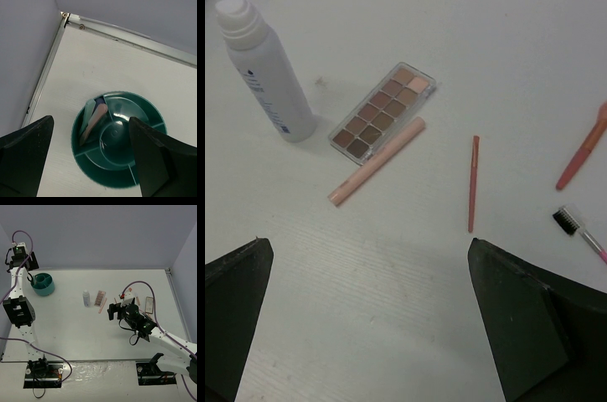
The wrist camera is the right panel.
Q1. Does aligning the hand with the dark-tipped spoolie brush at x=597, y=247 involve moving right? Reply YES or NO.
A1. YES.

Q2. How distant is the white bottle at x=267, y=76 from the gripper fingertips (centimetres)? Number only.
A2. 19.6

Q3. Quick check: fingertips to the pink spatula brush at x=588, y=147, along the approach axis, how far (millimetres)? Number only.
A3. 165

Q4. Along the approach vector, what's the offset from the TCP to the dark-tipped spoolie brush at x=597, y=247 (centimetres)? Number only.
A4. 7.5

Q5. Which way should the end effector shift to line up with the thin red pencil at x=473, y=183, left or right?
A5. right

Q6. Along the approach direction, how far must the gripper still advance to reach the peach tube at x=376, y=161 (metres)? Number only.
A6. 0.168

